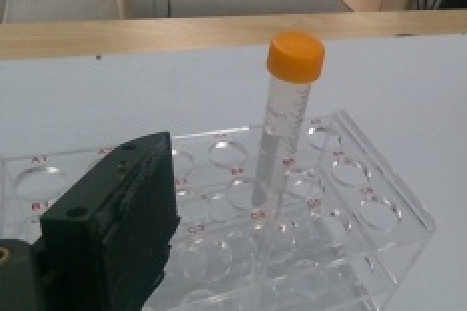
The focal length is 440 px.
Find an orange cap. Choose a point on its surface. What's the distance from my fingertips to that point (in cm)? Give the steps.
Where the fingertips would meet: at (325, 158), depth ≈ 11.2 cm
Orange cap: at (298, 48), depth ≈ 16.0 cm
Forward = object depth − fingertip depth = 16.0 − 11.2 = 4.8 cm
Right of the fingertips ≈ -0.6 cm
Down from the fingertips ≈ -4.0 cm
Distance = √(forward² + right² + down²) = √(4.8² + (-0.6)² + (-4.0)²) = 6.3 cm
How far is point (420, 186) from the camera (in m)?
0.30
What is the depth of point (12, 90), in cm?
30.1
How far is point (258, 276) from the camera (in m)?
0.15
